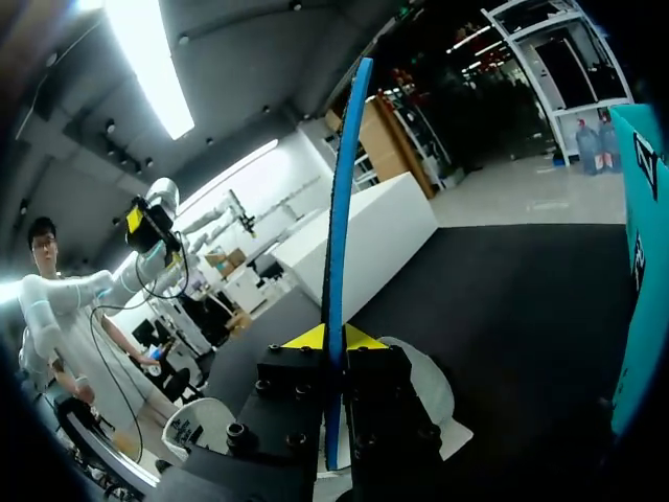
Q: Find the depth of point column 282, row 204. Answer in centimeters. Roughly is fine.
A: 397
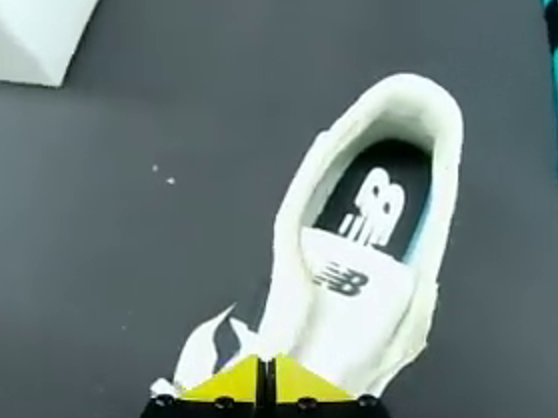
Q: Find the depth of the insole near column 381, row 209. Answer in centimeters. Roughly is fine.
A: 23
